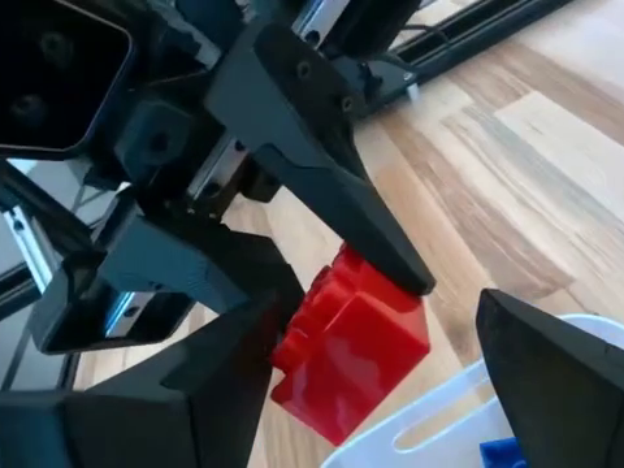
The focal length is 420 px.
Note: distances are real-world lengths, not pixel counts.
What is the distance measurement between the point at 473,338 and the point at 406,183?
6.17 inches

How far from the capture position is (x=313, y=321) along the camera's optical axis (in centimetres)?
8.6

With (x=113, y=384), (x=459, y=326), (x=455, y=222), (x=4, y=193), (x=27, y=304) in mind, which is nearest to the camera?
(x=113, y=384)

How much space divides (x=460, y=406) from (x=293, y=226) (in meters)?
0.221

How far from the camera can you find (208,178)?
14.6cm

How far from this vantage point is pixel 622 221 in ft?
0.817

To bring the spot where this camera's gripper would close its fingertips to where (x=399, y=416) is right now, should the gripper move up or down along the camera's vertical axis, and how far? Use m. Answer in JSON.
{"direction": "down", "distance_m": 0.053}

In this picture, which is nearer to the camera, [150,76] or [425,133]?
[150,76]

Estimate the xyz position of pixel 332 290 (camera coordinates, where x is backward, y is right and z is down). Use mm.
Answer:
(-88, 4, 12)

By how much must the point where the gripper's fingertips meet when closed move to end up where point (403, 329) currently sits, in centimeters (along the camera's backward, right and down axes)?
(2.5, 0.0, 0.0)

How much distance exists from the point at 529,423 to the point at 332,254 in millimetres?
273

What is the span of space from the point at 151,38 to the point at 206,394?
10.8cm

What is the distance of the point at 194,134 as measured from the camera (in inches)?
5.43

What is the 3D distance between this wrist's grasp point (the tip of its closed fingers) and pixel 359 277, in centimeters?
2.0

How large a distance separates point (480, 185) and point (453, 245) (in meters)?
0.060

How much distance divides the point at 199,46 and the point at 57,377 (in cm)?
40.0

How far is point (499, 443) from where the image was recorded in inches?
7.23

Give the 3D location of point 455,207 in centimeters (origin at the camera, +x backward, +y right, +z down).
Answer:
(-32.0, 11.2, -2.1)

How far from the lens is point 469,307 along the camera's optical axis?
0.262 m

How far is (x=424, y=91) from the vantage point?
0.439 m

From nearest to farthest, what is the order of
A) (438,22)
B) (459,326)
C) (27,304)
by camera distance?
(459,326)
(438,22)
(27,304)

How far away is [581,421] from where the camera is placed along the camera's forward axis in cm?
6.4

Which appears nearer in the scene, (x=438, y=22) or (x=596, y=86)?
(x=596, y=86)

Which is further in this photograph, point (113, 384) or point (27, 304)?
point (27, 304)

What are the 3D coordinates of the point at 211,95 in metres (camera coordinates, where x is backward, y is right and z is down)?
(-0.116, -0.027, -0.038)

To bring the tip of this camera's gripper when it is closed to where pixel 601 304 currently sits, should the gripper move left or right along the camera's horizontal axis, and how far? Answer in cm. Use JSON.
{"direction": "right", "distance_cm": 14.5}

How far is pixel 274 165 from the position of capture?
0.370ft
